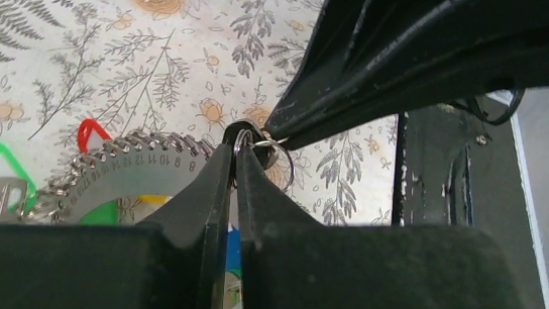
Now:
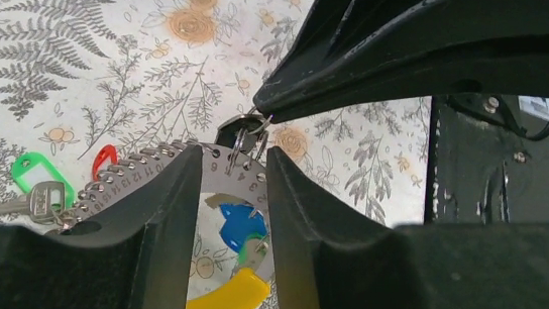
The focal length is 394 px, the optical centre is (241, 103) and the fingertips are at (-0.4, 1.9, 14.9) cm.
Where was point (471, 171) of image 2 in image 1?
[437, 153]
